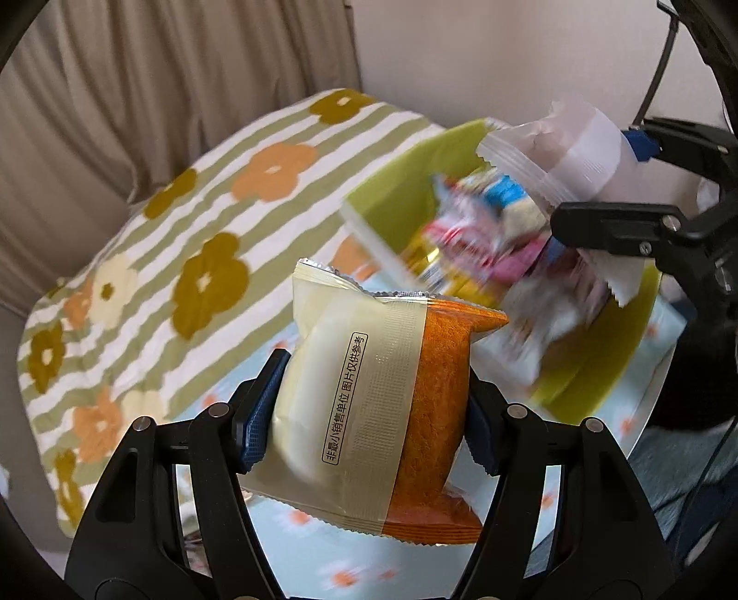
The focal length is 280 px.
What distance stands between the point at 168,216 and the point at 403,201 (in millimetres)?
885

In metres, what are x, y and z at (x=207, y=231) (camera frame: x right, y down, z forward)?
(-0.476, -0.150, 0.731)

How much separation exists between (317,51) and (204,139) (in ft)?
2.128

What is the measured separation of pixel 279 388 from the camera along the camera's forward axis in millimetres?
89

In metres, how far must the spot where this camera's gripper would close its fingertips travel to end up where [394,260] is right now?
0.125

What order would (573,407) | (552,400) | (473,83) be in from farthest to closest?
(473,83) > (552,400) > (573,407)

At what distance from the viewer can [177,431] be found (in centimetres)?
6.3

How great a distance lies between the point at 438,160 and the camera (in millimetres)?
338

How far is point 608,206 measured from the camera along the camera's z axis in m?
0.071

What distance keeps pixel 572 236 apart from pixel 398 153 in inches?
29.98

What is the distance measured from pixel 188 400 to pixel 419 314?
594 millimetres

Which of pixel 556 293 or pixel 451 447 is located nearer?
pixel 451 447

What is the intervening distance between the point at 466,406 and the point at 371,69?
4.561ft

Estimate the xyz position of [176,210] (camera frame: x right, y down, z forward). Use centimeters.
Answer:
(-67.1, -25.3, 80.4)

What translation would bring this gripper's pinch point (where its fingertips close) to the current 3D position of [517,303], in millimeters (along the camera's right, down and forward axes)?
(147, -15, 124)

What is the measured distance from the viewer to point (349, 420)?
78mm

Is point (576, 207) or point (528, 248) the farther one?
point (528, 248)

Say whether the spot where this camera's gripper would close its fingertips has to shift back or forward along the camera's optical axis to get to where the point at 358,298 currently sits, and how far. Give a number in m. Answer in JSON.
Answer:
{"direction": "back", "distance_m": 0.028}

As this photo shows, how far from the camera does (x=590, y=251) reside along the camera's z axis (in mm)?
86

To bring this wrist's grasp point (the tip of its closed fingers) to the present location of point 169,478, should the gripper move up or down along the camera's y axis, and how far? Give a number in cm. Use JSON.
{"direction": "down", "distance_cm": 2.3}

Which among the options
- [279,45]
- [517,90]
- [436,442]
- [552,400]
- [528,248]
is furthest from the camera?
[279,45]

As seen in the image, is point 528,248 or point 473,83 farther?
point 473,83

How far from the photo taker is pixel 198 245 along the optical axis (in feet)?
2.321

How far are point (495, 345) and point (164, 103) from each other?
1283mm

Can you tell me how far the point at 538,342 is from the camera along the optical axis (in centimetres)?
22.3

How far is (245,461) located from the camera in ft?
0.206

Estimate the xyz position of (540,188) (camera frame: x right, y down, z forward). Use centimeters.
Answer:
(6.3, -3.5, 8.7)
